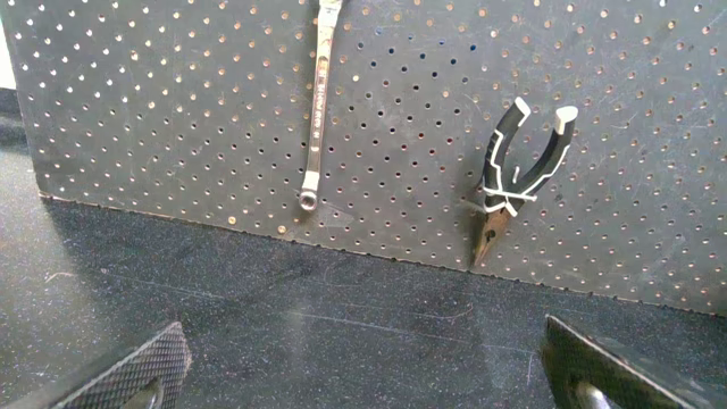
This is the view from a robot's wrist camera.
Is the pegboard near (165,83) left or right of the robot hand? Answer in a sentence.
To line up with the pegboard near (165,83), the gripper must shift left.
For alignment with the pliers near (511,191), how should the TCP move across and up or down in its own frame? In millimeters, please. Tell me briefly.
The gripper should go 116 mm right and 52 mm down.
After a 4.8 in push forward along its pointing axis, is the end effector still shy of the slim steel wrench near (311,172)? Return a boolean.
true
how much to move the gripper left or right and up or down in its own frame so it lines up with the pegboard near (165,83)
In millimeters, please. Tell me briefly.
You'd move 186 mm left and 26 mm up.
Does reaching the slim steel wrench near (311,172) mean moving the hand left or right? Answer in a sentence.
In the photo, the slim steel wrench near (311,172) is found to the left of the gripper.
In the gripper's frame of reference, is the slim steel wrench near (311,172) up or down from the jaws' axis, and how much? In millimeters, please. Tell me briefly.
Shift 51 mm down.
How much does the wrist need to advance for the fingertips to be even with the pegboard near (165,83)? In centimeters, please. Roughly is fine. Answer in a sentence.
The gripper's remaining advance to be level with the pegboard near (165,83) is 26 cm.
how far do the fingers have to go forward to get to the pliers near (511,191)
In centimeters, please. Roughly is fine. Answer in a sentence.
Along the tool axis, the pliers near (511,191) sits beyond the tool tip by 22 cm.
